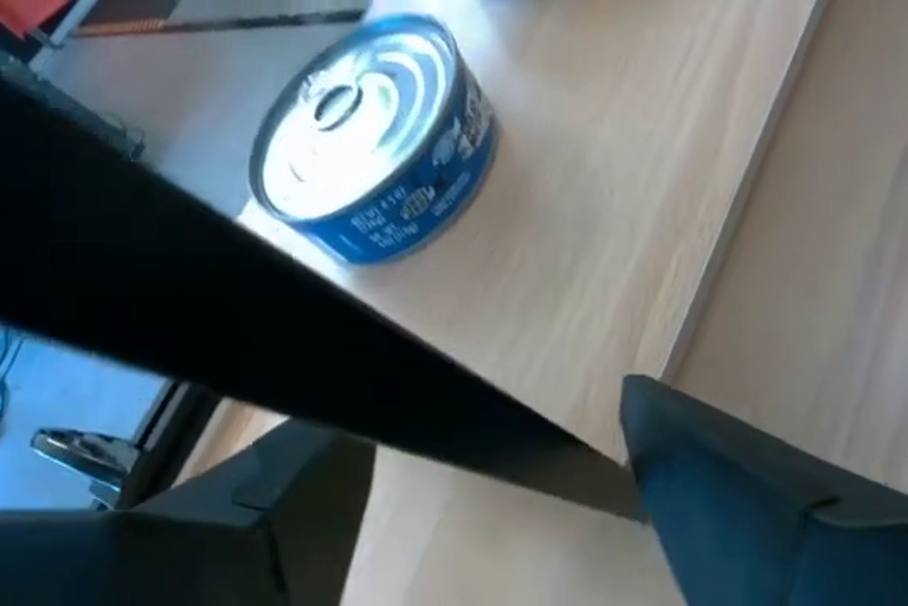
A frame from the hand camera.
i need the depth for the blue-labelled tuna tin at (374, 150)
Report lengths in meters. 0.179m
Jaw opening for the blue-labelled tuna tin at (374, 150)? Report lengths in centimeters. 7.9cm
